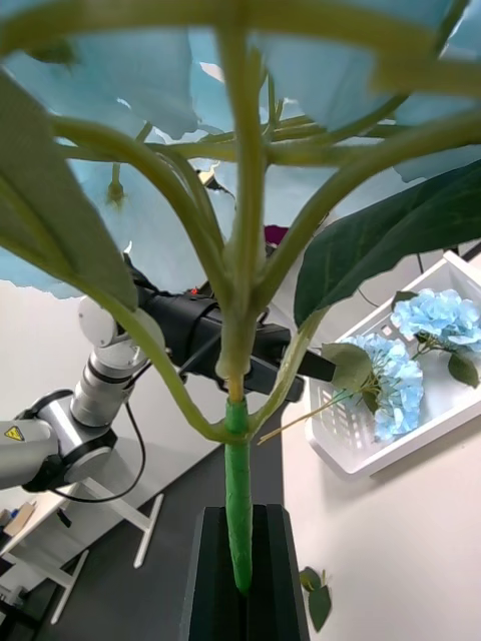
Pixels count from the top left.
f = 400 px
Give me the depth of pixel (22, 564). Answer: 338.7 cm
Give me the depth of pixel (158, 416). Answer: 284.1 cm
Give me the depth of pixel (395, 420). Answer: 64.2 cm
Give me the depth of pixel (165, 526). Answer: 274.9 cm
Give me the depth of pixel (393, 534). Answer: 55.2 cm
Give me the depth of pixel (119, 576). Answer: 273.7 cm
